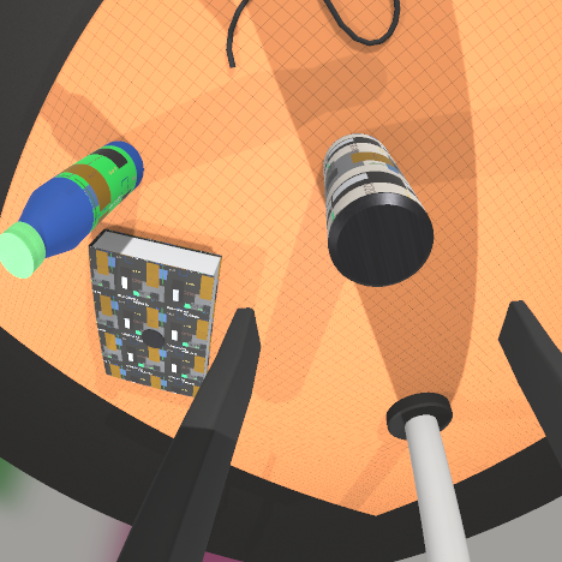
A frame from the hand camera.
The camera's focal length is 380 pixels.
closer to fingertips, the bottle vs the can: the can
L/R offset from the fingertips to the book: left: 0.178 meters
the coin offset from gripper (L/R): left: 0.194 meters
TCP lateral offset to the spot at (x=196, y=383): left: 0.165 meters
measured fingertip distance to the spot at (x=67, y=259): 0.363 meters
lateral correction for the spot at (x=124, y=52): left: 0.178 meters
